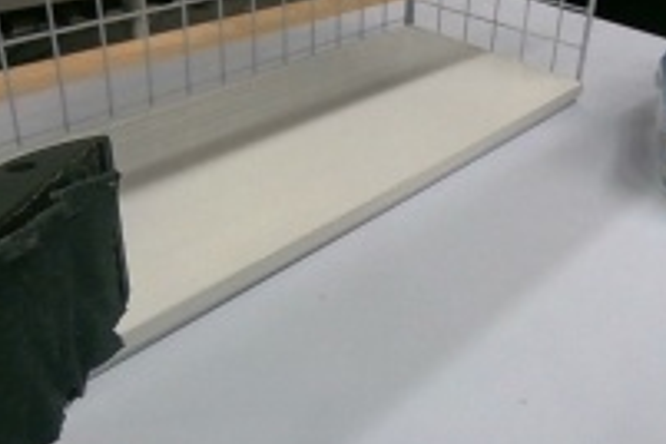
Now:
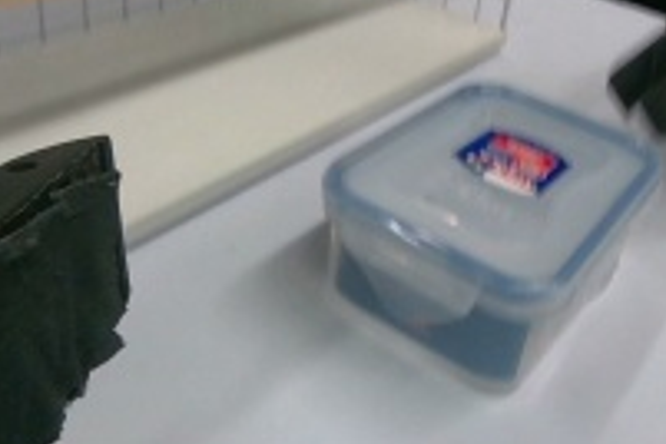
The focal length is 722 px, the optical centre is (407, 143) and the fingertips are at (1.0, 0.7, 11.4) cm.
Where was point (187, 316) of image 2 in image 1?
[281, 358]
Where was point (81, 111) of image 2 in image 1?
[185, 169]
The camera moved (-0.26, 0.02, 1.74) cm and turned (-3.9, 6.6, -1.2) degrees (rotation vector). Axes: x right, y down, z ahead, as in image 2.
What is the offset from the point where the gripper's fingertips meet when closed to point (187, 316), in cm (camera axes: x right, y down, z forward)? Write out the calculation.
In image 1: (281, 358)
Lens distortion: small
Without the rotation = (281, 358) rotated by (3.9, -6.6, 1.2) degrees = (192, 307)
Disparity in y = 307 − 316 = -9 px, too small to triangulate
Depth ≈ 25.0 cm
Right of the camera = (x − centre x) × depth / focal length = (187 − 407) × 25.0 / 722 = -7.6 cm
Down from the camera = (y − centre y) × depth / focal length = (316 − 143) × 25.0 / 722 = 6.0 cm
From the fingertips = (right, down, depth) − fingertips = (-7.6, 6.0, 25.0) − (1.0, 0.7, 11.4) = (-8.6, 5.3, 13.6) cm
Is that point where the fingertips would close? no
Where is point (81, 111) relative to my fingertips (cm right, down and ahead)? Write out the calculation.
In image 1: (185, 169)
Lens distortion: small, but there's too little parallax to triangulate reliably
Depth ≈ 32.7 cm
Right of the camera = (x − centre x) × depth / focal length = (81 − 407) × 32.7 / 722 = -14.8 cm
Down from the camera = (y − centre y) × depth / focal length = (111 − 143) × 32.7 / 722 = -1.4 cm
From the fingertips = (right, down, depth) − fingertips = (-14.8, -1.4, 32.7) − (1.0, 0.7, 11.4) = (-15.8, -2.1, 21.3) cm
Is that point where the fingertips would close? no
